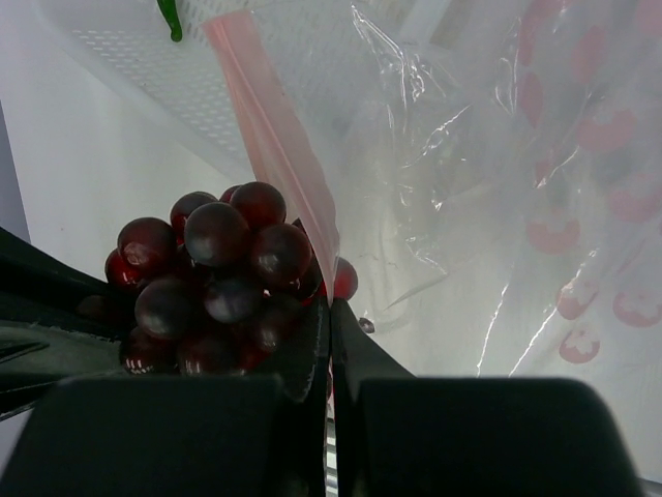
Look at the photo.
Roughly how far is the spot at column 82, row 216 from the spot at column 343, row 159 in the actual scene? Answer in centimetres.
42.4
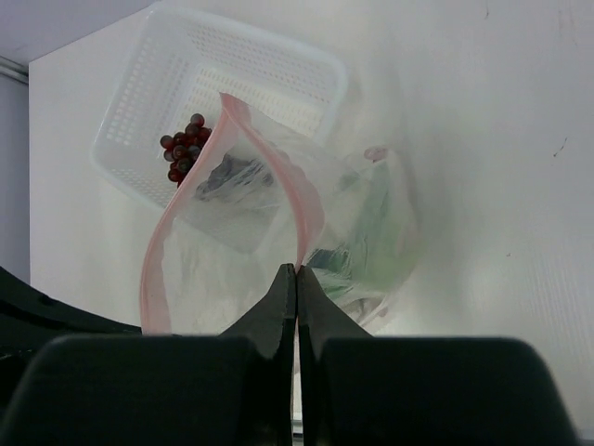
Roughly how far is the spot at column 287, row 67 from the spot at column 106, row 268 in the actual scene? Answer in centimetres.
47.3
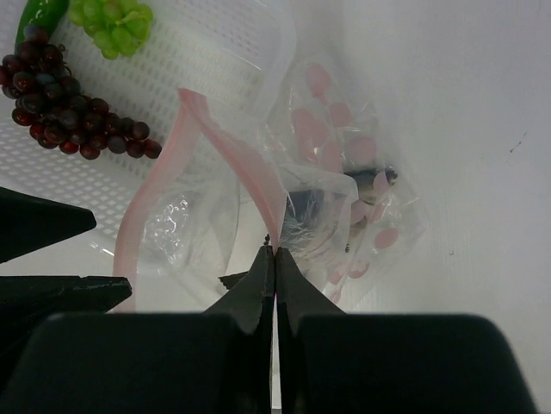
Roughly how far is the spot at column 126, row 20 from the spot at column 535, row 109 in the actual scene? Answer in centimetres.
42.4
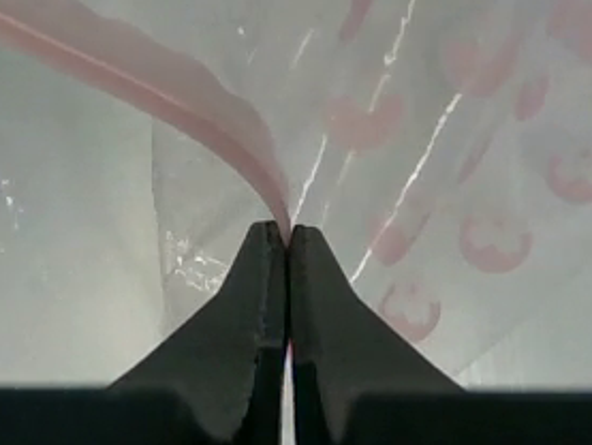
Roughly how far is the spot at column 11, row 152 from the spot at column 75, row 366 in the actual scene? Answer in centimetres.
10.4
